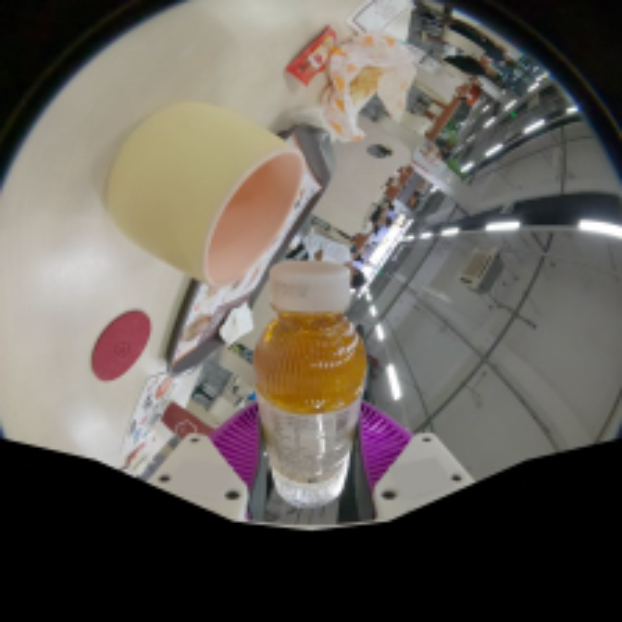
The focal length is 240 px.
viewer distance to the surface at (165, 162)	0.07 metres
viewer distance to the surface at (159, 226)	0.08 metres
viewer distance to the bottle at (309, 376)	0.09 metres
